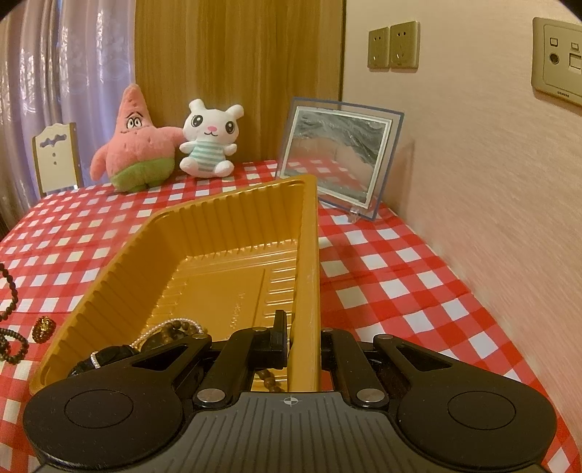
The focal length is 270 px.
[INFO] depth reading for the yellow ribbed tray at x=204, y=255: 30.1 centimetres
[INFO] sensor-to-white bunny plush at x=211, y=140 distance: 51.0 centimetres
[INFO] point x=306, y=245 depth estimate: 16.2 centimetres
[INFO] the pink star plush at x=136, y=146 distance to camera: 45.1 centimetres
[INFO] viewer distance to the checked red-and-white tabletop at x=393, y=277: 30.1 centimetres
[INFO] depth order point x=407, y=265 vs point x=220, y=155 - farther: Point x=220, y=155
